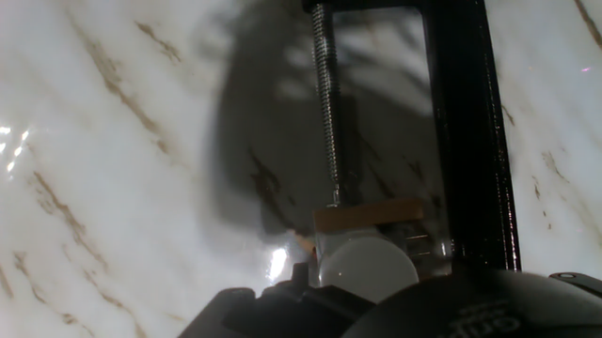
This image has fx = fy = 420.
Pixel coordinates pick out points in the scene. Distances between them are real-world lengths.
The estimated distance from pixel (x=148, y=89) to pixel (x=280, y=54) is 10.2 cm.
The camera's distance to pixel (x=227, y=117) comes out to 31.8 cm.
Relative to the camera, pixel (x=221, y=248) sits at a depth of 31.3 cm.
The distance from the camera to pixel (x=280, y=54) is 32.2 cm.
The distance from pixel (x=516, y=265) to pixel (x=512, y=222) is 3.0 cm.
